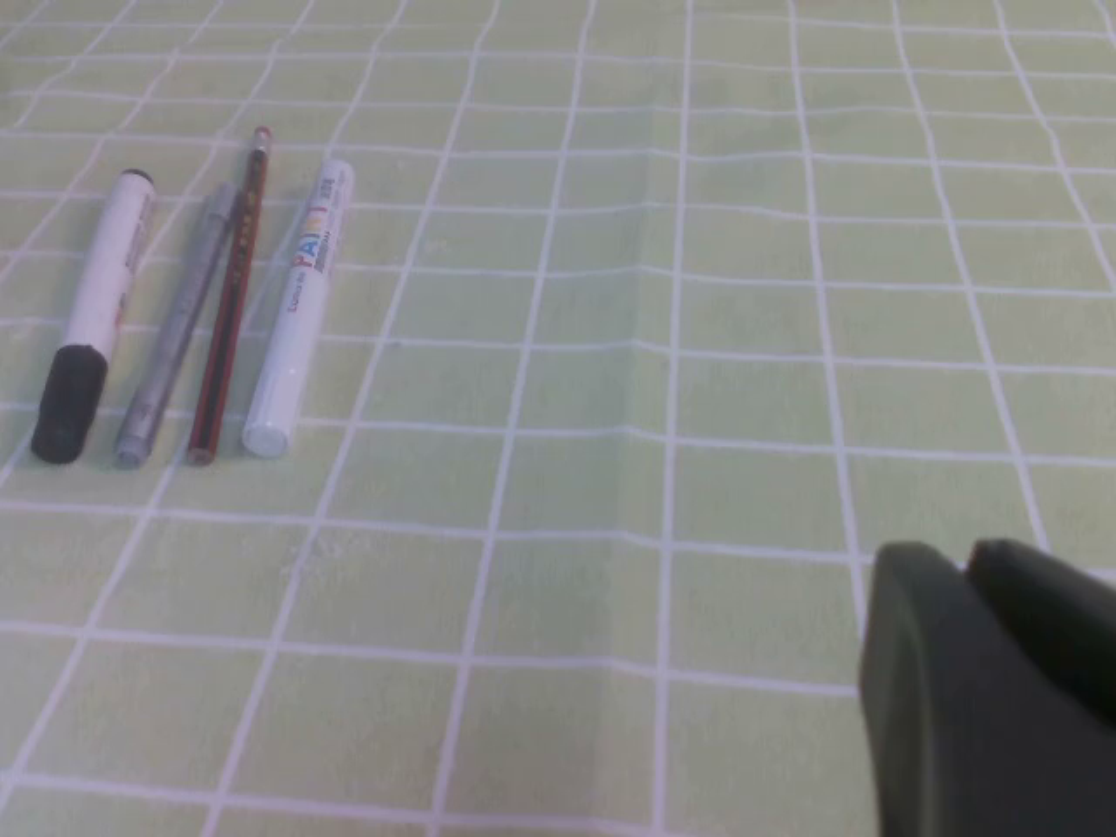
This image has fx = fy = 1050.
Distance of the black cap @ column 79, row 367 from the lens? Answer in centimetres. 32.2
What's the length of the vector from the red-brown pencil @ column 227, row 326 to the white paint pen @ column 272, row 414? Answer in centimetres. 5.7
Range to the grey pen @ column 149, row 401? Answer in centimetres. 31.9
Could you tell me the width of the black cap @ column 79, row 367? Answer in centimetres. 1.6
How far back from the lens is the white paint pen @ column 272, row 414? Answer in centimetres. 30.8
